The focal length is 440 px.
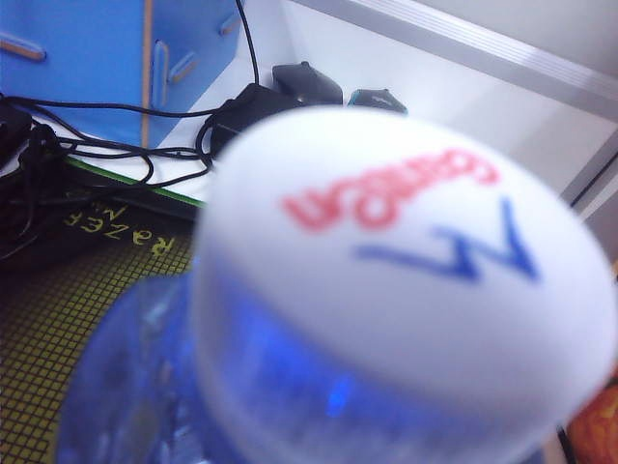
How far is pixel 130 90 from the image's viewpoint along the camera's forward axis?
0.281 meters

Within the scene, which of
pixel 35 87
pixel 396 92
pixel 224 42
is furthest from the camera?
pixel 396 92

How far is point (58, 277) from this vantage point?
0.227 metres

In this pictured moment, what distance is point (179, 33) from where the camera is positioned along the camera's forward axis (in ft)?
0.971

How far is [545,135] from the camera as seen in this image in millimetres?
456

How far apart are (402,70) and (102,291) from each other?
0.346m

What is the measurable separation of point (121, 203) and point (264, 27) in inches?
9.92

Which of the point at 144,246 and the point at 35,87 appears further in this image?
the point at 35,87

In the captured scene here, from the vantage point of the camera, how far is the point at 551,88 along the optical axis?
42.5cm

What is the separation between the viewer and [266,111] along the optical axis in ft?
1.114

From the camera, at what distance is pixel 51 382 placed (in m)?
0.190

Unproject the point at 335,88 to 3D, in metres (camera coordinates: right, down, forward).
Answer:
(0.020, -0.136, 0.420)

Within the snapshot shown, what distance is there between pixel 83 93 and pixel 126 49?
1.80 inches

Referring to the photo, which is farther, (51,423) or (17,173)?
(17,173)

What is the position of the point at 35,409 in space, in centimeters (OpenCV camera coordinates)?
(-11.5, 7.4, 18.2)

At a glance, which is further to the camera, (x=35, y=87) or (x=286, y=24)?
(x=286, y=24)

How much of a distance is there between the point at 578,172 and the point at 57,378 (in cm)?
48.6

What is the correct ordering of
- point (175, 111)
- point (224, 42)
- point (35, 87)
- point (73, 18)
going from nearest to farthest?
point (73, 18), point (35, 87), point (175, 111), point (224, 42)

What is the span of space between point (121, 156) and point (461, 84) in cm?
32.4

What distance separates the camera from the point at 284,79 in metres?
0.402

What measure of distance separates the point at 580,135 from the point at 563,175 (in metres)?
0.047

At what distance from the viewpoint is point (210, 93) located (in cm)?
38.0

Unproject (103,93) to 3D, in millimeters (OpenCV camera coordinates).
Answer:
(-135, -88, 283)
